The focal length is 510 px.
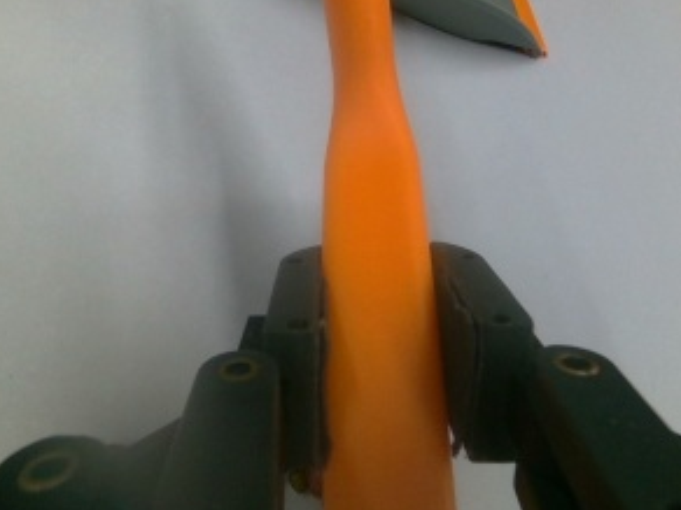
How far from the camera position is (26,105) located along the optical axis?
0.16 m

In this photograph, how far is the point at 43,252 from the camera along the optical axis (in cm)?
14.0

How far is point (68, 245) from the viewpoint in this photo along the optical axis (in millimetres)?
142

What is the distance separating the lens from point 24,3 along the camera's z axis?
0.572 ft

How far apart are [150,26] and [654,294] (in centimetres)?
21.9

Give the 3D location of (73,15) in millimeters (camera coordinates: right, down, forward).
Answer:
(-95, -86, 178)

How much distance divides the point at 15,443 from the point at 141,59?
0.426ft

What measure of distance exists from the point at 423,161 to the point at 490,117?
4.6cm

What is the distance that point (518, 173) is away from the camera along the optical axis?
20.8 cm

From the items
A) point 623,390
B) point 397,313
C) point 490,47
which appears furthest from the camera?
point 490,47

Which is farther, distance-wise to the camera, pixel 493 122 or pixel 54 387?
pixel 493 122

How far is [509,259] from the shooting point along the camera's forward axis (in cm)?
18.7

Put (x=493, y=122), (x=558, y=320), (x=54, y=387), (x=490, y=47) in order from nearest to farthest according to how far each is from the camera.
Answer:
(x=54, y=387) → (x=558, y=320) → (x=493, y=122) → (x=490, y=47)

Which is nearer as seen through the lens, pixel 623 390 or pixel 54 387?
pixel 623 390

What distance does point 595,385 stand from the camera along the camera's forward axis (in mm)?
65

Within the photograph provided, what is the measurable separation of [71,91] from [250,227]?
75 millimetres

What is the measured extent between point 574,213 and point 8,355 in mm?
202

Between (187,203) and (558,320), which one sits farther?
(558,320)

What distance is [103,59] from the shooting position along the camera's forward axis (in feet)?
0.57

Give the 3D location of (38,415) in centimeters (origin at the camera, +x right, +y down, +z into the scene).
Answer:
(-7.5, 4.0, 12.2)

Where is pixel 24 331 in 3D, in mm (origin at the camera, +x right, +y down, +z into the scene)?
(-82, 20, 130)

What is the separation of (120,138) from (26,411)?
8.6cm

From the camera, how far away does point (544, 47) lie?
24.9 cm
